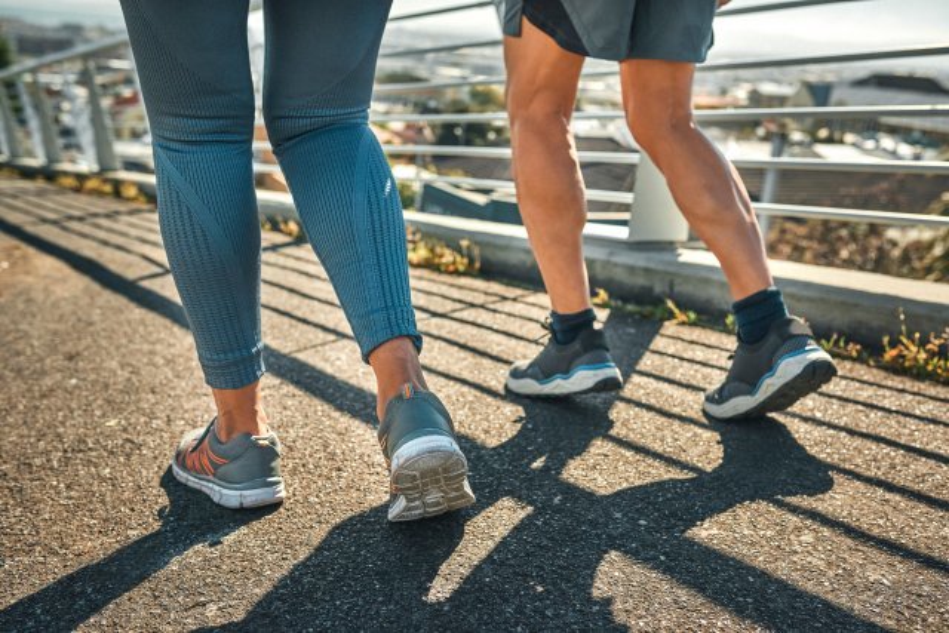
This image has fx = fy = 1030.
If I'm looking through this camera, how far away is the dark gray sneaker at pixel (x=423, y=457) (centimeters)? 123.0
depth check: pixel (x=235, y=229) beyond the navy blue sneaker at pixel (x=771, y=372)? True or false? false
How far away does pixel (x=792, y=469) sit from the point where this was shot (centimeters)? 147.0
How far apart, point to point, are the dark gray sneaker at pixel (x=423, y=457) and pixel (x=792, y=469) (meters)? 0.572
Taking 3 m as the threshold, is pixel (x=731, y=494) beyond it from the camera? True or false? false
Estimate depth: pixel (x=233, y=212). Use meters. 1.296
